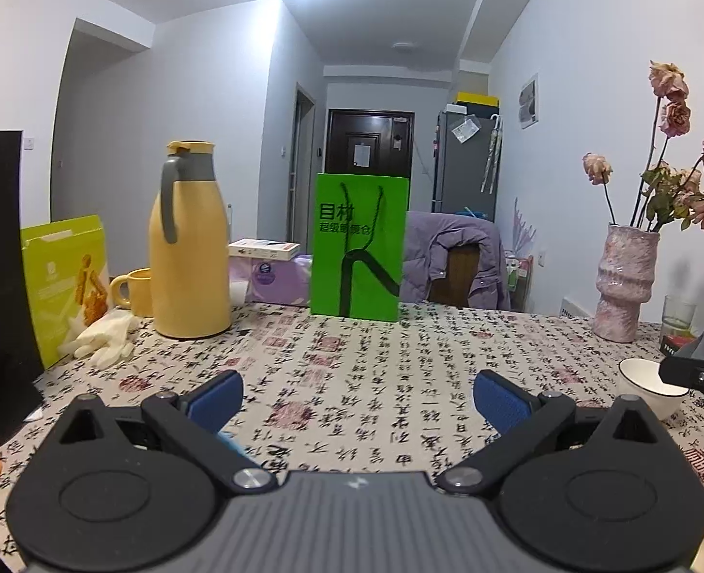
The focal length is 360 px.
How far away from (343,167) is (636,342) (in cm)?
469.9

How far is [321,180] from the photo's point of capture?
2.189ft

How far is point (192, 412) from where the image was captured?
0.336ft

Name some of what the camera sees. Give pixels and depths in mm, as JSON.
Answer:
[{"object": "grey handle", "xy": [168, 204], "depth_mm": 462}]

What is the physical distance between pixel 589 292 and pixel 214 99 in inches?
121.01

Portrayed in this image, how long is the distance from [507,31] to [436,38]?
3.193 ft

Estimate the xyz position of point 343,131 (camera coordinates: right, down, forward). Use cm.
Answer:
(-12.2, -217.5, 477.1)

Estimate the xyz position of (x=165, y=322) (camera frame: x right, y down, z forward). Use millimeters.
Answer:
(-309, 59, 541)

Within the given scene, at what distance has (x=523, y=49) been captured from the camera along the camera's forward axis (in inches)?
82.55

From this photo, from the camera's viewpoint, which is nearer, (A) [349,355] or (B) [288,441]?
(B) [288,441]

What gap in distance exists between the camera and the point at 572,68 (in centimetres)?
138.5

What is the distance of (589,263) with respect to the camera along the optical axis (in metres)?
1.36

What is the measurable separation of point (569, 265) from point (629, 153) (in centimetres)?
69.4

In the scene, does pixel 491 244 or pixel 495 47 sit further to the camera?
pixel 495 47

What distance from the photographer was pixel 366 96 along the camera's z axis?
4.58 m

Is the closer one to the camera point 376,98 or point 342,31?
point 342,31

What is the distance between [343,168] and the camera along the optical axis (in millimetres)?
4892

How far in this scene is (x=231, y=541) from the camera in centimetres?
4.4
